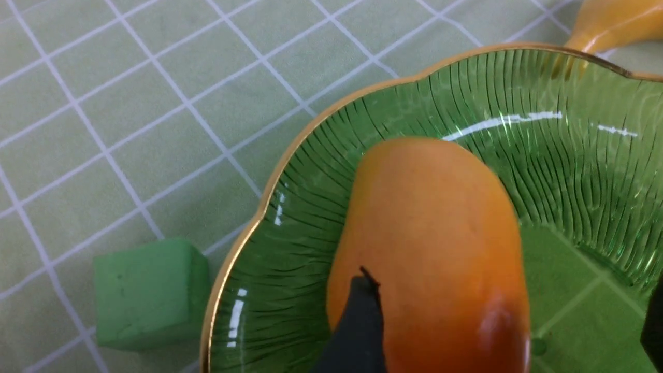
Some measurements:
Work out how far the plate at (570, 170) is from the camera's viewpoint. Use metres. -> About 0.224 m
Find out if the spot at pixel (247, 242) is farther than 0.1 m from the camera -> Yes
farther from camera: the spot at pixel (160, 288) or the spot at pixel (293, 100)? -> The spot at pixel (293, 100)
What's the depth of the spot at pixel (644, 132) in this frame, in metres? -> About 0.211 m
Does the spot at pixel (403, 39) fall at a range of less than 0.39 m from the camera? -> Yes
